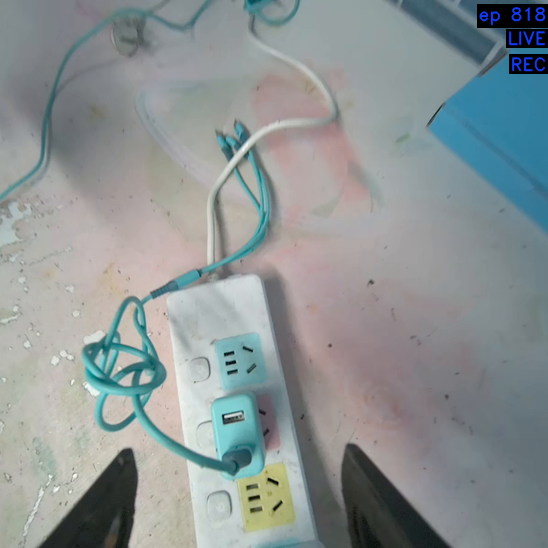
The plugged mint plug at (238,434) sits 3 in from the gripper's fingertips.
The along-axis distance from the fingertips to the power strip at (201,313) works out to 6 in.
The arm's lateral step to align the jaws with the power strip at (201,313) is 1 in left.
